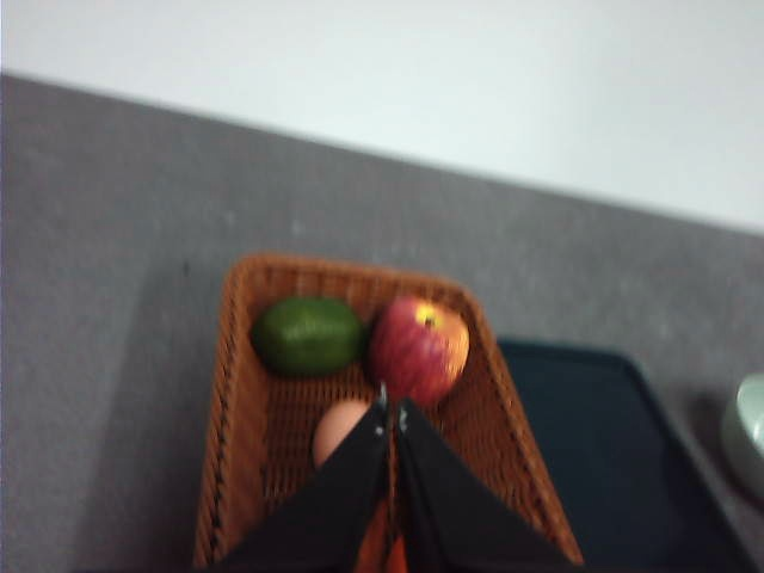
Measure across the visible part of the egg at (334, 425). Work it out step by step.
Physical size: about 4.1 cm
Edge pixels: (313, 451), (356, 400)
Apparent size = sqrt((356 - 313)^2 + (451 - 400)^2) = 67 px
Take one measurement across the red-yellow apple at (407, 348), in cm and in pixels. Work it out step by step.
Physical size: about 6.7 cm
Edge pixels: (373, 335), (462, 369)
Apparent size = sqrt((462 - 373)^2 + (369 - 335)^2) = 95 px
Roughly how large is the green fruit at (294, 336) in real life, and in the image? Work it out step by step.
Physical size: about 7.7 cm
Edge pixels: (252, 336), (363, 336)
Apparent size = 363 - 252 = 111 px
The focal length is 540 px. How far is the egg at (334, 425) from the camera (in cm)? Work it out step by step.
Depth = focal length * physical size / apparent size = 540 * 4.1 / 67 = 33.0 cm
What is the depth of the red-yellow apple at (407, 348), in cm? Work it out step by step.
Depth = focal length * physical size / apparent size = 540 * 6.7 / 95 = 38.1 cm
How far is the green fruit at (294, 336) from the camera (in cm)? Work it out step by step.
Depth = focal length * physical size / apparent size = 540 * 7.7 / 111 = 37.5 cm
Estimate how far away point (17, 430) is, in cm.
31.8
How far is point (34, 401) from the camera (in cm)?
33.4
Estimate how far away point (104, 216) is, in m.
0.472
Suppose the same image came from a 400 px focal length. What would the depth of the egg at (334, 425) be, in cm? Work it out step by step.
Depth = focal length * physical size / apparent size = 400 * 4.1 / 67 = 24.5 cm
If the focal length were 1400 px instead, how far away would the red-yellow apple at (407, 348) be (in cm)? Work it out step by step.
Depth = focal length * physical size / apparent size = 1400 * 6.7 / 95 = 98.7 cm
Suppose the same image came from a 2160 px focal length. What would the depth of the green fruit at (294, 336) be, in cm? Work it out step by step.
Depth = focal length * physical size / apparent size = 2160 * 7.7 / 111 = 149.8 cm
